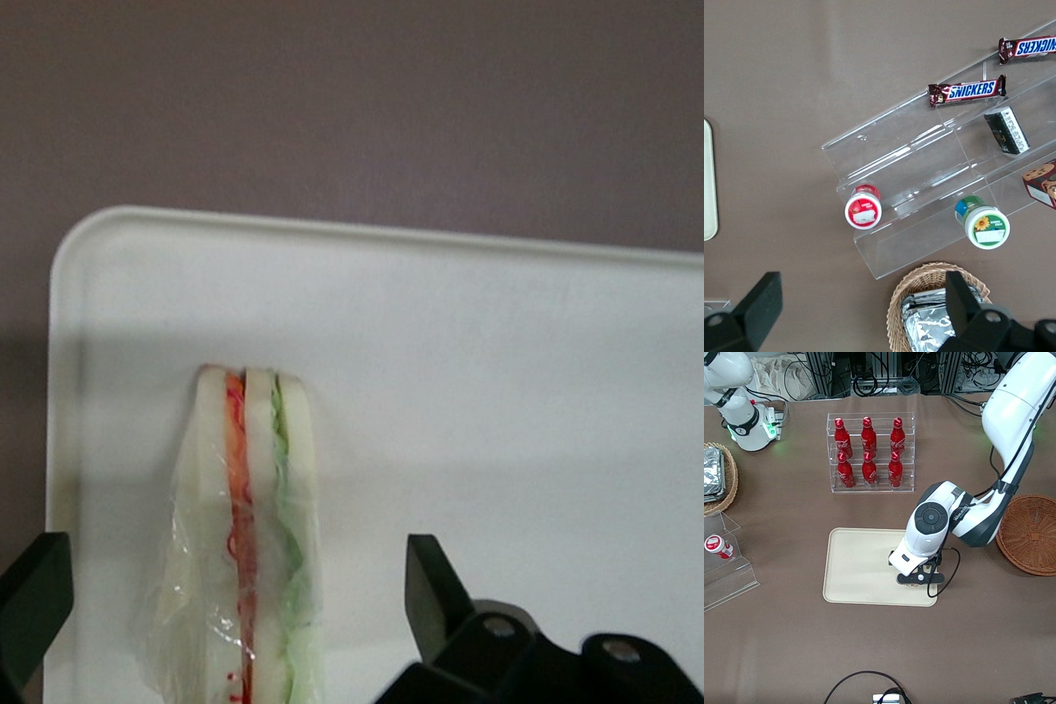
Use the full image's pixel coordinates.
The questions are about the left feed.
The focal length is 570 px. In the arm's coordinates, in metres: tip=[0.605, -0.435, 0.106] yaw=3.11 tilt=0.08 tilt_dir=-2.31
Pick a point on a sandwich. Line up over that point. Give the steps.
Sandwich: at (251, 536)
Where the gripper would land: (245, 479)
Gap right in the image ~ 0.003 m
Gap up in the image ~ -0.017 m
Image right, in the arm's axes = (cos(yaw), sin(yaw)) = (cos(3.11), sin(3.11)) = (-1.000, 0.032)
Image up, in the arm's axes = (-sin(yaw), cos(yaw)) = (-0.032, -1.000)
Move = gap right * image right + gap up * image up = 0.003 * (-1.000, 0.032) + (-0.017) * (-0.032, -1.000) = (-0.002, 0.017) m
Goal = tip + move = (0.605, -0.435) + (-0.002, 0.017) = (0.603, -0.418) m
Length of the move = sqrt((-0.002)**2 + 0.017**2) = 0.017 m
Lined up before the move (within 0.02 m)? 0.017 < 0.02, so yes
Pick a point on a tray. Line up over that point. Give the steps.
Tray: at (515, 381)
Where the gripper would land: (245, 479)
Gap right in the image ~ 0.128 m
Gap up in the image ~ 0.029 m
Image right, in the arm's axes = (cos(yaw), sin(yaw)) = (cos(3.11), sin(3.11)) = (-1.000, 0.032)
Image up, in the arm's axes = (-sin(yaw), cos(yaw)) = (-0.032, -1.000)
Move = gap right * image right + gap up * image up = 0.128 * (-1.000, 0.032) + 0.029 * (-0.032, -1.000) = (-0.129, -0.025) m
Goal = tip + move = (0.605, -0.435) + (-0.129, -0.025) = (0.476, -0.460) m
Length of the move = sqrt((-0.129)**2 + (-0.025)**2) = 0.131 m
Lined up before the move (within 0.02 m)? 0.131 >= 0.02, so no
